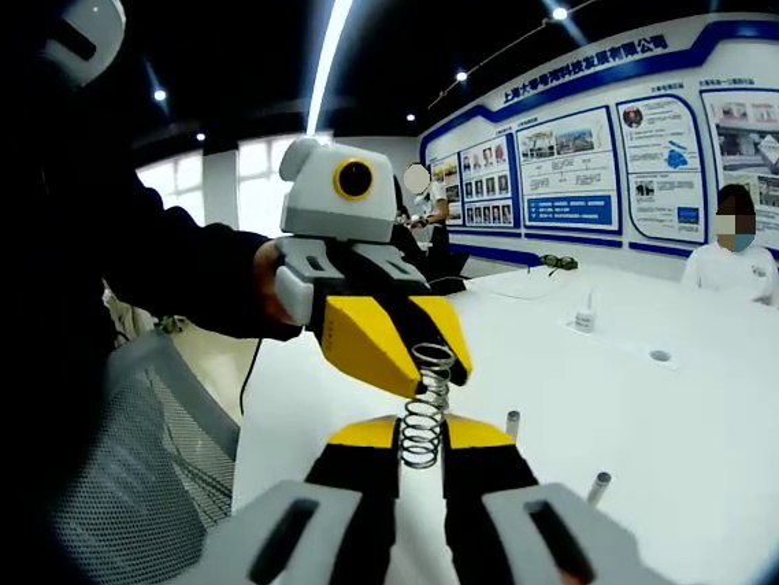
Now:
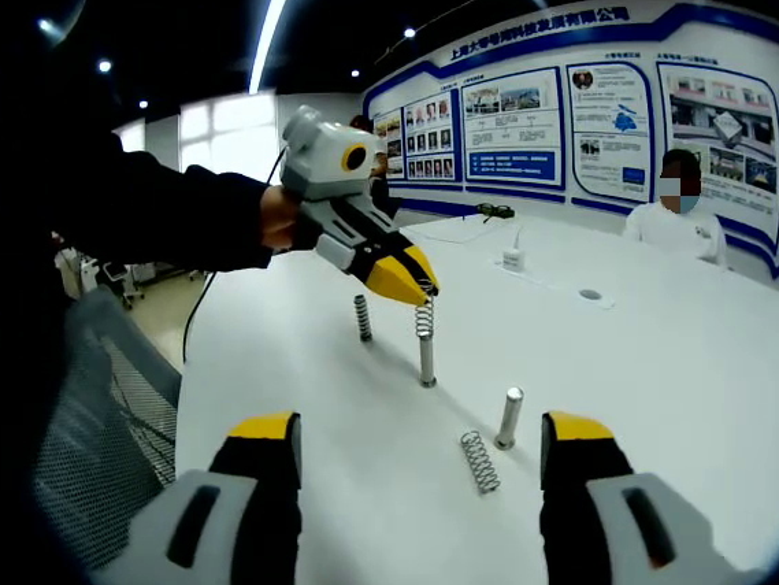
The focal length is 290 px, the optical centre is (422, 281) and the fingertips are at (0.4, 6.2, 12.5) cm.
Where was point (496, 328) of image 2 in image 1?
[573, 399]
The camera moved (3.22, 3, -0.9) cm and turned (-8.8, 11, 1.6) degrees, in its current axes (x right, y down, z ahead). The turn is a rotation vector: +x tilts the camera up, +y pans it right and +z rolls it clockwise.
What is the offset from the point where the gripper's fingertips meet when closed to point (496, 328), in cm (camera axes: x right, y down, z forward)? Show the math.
In image 1: (573, 399)
Lens distortion: too large to triangulate
Depth ~ 35.9 cm
Right of the camera ~ 9.4 cm
Down from the camera ~ 6.0 cm
Offset = (right, down, depth) - fingertips = (9.4, 6.0, 35.9) - (0.4, 6.2, 12.5) = (9.0, -0.2, 23.4) cm
Between the fingers? no
